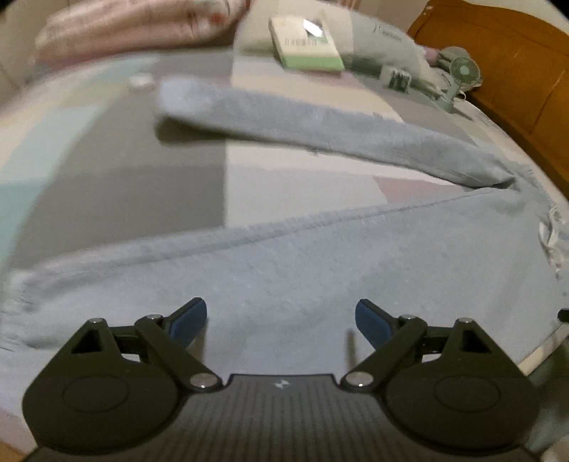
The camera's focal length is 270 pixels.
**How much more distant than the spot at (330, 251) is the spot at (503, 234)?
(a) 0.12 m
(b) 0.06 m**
b

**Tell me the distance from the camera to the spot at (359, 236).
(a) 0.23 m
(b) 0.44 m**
a

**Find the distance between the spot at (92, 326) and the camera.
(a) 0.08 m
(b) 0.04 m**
a

